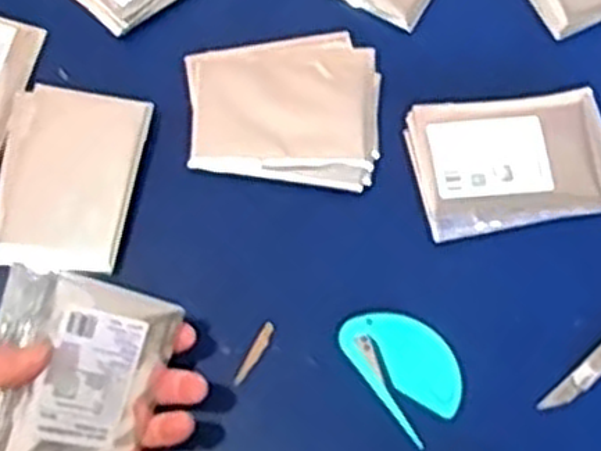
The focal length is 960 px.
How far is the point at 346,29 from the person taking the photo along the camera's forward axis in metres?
0.587

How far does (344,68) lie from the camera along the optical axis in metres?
0.578

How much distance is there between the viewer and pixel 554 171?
1.813 ft

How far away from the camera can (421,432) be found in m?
0.512

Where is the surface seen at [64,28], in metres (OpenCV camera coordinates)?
(-0.147, -0.123, 0.591)

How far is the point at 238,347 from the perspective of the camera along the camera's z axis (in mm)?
527

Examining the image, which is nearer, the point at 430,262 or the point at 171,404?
the point at 171,404

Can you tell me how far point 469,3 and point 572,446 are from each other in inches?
10.68

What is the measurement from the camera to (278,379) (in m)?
0.522

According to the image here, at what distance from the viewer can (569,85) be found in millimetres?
579

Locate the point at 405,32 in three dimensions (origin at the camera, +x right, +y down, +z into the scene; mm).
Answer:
(65, -119, 591)

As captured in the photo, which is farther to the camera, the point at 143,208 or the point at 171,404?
the point at 143,208

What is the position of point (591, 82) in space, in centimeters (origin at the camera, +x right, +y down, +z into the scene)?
(17.6, -8.7, 58.3)

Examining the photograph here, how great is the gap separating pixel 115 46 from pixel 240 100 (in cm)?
8.6

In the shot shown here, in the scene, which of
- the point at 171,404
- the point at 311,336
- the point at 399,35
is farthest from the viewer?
the point at 399,35

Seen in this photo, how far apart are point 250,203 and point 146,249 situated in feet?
0.213

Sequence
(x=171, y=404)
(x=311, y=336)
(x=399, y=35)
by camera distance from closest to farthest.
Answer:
(x=171, y=404)
(x=311, y=336)
(x=399, y=35)

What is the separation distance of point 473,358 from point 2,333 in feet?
0.816

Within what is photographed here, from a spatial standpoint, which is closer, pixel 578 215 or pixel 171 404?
pixel 171 404

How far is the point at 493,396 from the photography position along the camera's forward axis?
520 millimetres

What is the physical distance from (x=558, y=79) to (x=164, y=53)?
24.0cm

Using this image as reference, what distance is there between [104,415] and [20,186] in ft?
0.501

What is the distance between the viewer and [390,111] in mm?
565
